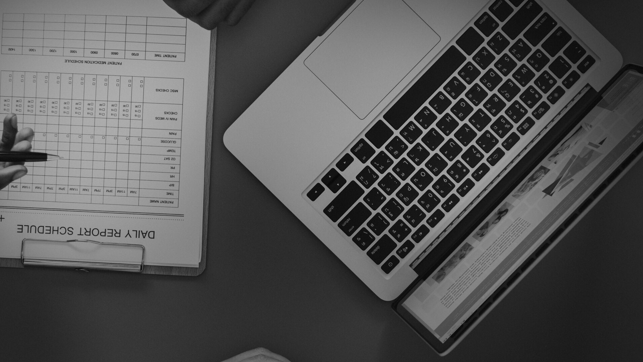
Check the length of the laptop keyboard. Give it in centimetres. Answer: 26.2 centimeters
What's the biggest dimension of the metal clip on clipboard at (83, 254)? Give it in centimetres. Answer: 11.3 centimeters
